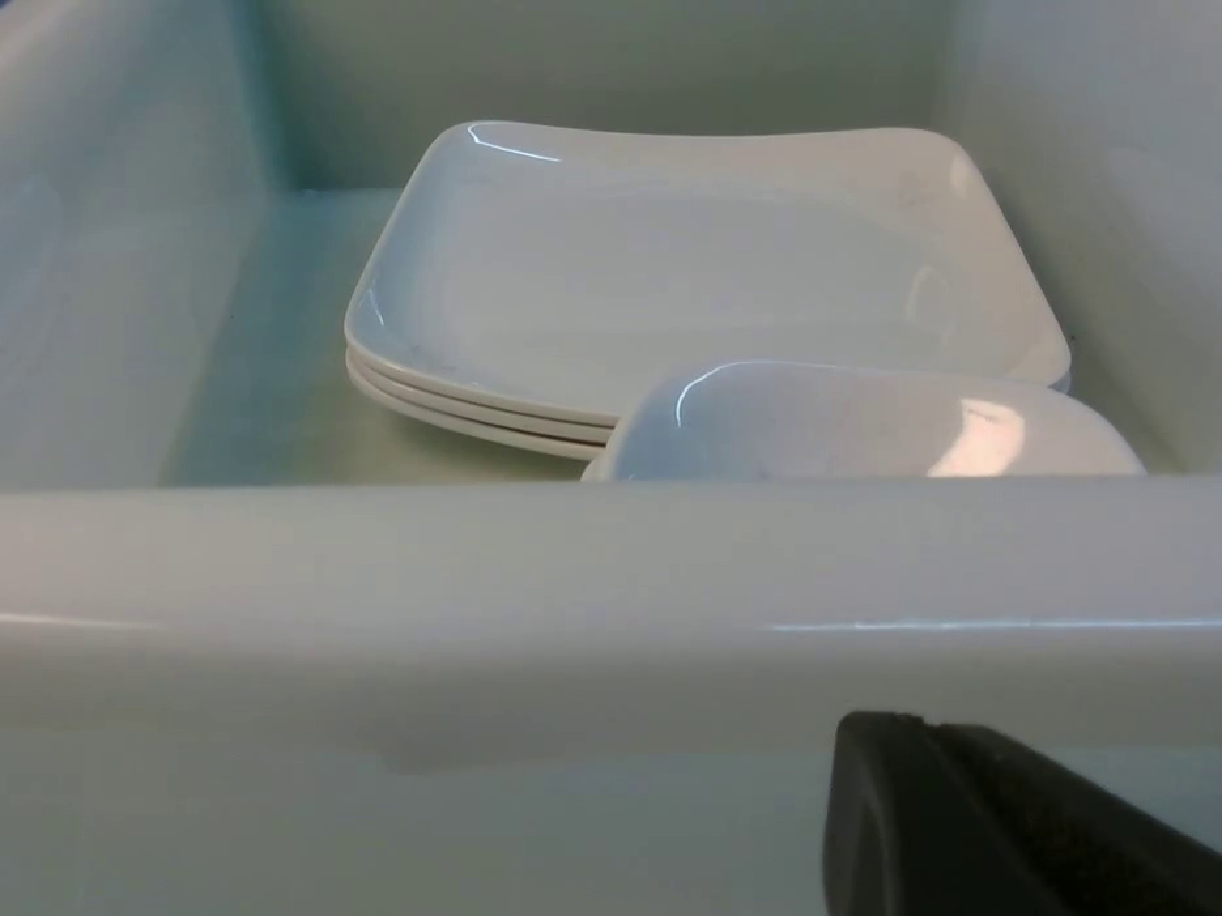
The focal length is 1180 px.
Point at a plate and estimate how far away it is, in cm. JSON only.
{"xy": [594, 259], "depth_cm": 46.3}
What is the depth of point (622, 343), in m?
0.414
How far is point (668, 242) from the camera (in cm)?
47.5
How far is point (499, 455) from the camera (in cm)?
38.0
